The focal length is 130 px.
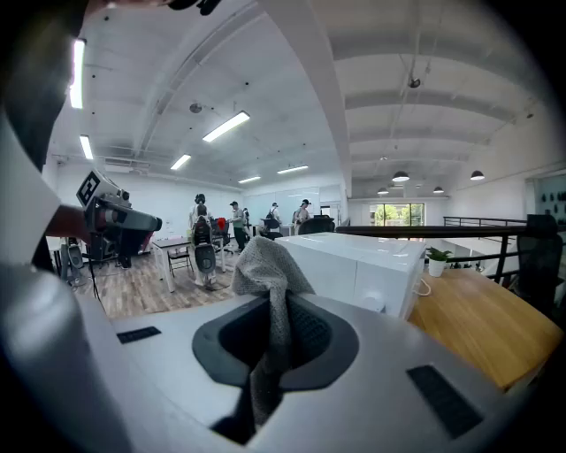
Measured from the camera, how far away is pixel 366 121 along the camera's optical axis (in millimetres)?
2722

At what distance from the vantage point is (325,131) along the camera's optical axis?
140.66 inches

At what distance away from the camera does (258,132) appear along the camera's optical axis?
3621 mm

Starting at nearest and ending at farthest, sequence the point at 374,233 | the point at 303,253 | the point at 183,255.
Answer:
1. the point at 303,253
2. the point at 374,233
3. the point at 183,255

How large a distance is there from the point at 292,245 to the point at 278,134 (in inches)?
175.94

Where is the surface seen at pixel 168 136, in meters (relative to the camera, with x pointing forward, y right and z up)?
(2.821, -3.362, 2.569)

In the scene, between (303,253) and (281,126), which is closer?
(303,253)

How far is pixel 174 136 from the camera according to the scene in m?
2.906

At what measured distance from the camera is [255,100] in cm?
237.6

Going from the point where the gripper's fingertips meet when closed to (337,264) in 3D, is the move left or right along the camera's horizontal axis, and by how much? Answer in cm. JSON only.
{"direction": "right", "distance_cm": 12.8}

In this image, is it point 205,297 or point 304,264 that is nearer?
point 304,264

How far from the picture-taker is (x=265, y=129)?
353.0cm

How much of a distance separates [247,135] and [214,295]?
14.248 feet

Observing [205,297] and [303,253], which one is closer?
[303,253]

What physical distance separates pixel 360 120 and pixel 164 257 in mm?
5211

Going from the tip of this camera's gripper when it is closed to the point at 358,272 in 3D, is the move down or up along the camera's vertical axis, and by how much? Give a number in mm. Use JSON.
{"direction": "down", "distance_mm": 40}

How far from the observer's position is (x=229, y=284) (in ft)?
6.859

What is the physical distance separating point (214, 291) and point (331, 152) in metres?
5.650

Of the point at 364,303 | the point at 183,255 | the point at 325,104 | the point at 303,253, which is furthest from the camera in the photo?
the point at 183,255

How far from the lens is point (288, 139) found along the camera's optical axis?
405.5cm

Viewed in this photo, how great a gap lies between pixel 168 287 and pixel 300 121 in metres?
4.937

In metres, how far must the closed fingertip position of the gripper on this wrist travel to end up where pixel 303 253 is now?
0.282

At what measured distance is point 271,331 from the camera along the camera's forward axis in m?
0.093

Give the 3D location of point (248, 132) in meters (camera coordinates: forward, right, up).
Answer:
(3.552, -1.028, 2.774)

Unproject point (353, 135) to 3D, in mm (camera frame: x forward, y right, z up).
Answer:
(3403, 2206, 2700)

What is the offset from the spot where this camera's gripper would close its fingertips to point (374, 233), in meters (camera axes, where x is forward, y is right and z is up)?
(0.704, 0.645, -0.015)

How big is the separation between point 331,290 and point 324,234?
333mm
